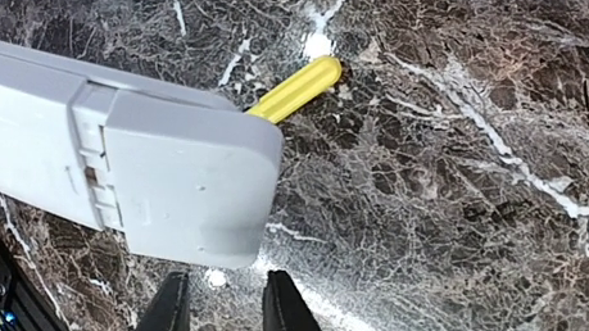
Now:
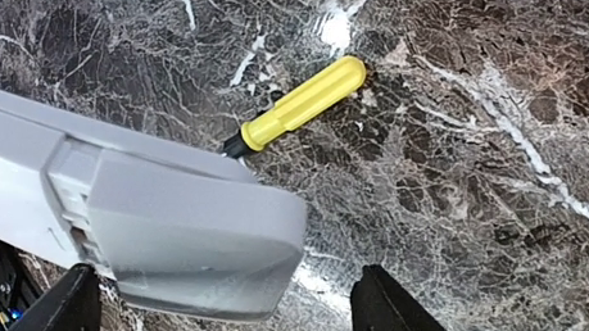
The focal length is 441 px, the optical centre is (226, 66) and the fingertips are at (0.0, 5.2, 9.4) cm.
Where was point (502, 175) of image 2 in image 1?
[467, 157]
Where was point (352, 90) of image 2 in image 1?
[329, 85]
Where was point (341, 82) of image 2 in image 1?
[319, 78]
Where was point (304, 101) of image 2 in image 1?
[286, 96]
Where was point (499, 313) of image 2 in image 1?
[472, 286]
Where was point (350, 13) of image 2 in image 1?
[327, 17]
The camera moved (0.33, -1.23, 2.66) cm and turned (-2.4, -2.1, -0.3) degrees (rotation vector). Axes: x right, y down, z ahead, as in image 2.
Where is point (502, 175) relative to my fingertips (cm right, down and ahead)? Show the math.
Match in image 1: (467, 157)
Lens distortion: too large to triangulate
Estimated depth ≈ 18.6 cm
Right of the camera ≈ 13.8 cm
Down from the camera ≈ 5.4 cm
From the fingertips = (right, down, depth) − fingertips = (13.8, 5.4, 18.6) − (0.0, 5.2, 9.4) = (13.8, 0.2, 9.2) cm
Between the fingers? no
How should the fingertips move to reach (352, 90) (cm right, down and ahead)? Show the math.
Match in image 1: (329, 85)
Lens distortion: small
Without the rotation = (329, 85) rotated by (2.4, 2.1, 0.3) degrees = (346, 67)
Parallax in y = 67 − 90 = -23 px
Pixels from centre = 67 − 66 = 1 px
Depth = (focal length × move down − pixels from centre × move ahead) ÷ parallax = (441 × (-1.23) − 1 × 2.66) ÷ (-23) = (-542.43 − 2.66) ÷ (-23) = -545.09 ÷ (-23) = 23.7 cm
Right of the camera ≈ 7.0 cm
Down from the camera ≈ 1.3 cm
From the fingertips = (right, down, depth) − fingertips = (7.0, 1.3, 23.7) − (0.0, 5.2, 9.4) = (7.0, -3.9, 14.3) cm
Between the fingers? no
